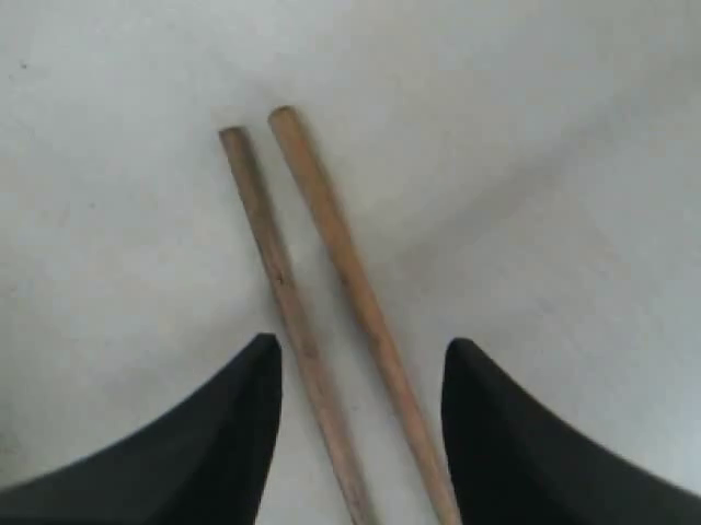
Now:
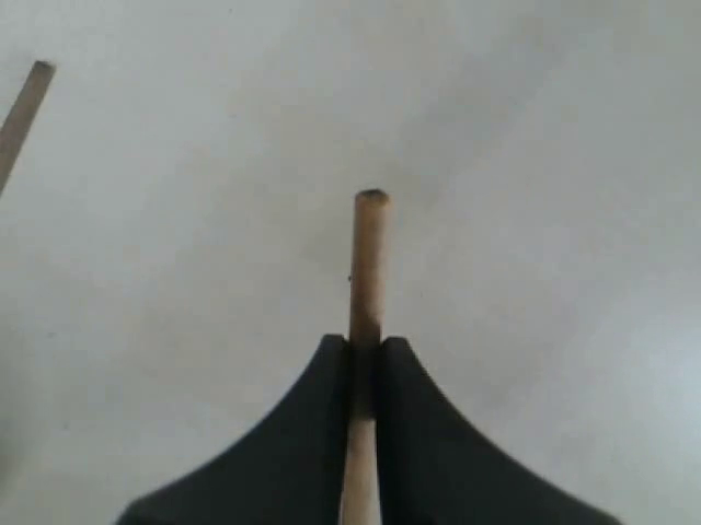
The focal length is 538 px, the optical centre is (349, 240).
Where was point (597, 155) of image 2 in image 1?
out of view
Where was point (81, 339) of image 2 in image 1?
[163, 360]
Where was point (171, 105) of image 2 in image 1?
[355, 110]
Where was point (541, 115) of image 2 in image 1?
out of view
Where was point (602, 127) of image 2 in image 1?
out of view
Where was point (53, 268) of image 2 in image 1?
[153, 272]
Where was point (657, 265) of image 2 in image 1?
out of view
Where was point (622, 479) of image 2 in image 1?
out of view
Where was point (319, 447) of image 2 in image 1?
on the gripper
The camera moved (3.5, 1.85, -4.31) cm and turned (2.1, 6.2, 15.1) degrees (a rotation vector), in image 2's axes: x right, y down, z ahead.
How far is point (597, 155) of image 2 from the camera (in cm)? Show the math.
In image 1: out of view, so can't triangulate
Depth by eye ≈ 20.1 cm
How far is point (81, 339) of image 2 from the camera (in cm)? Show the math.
In image 1: (163, 360)
Lens distortion: small
With the camera's turn undone = (163, 360) rotated by (-2.1, -6.2, -15.1) degrees = (136, 441)
Parallax in y = 441 - 339 = 102 px
Pixels from centre = 441 - 240 = 201 px
Depth = (focal length × move down - pixels from centre × move ahead) / parallax = (538 × 1.85 - 201 × (-4.31)) / 102 = (995.3 - (-866.31)) / 102 = 1861.61 / 102 = 18.3 cm
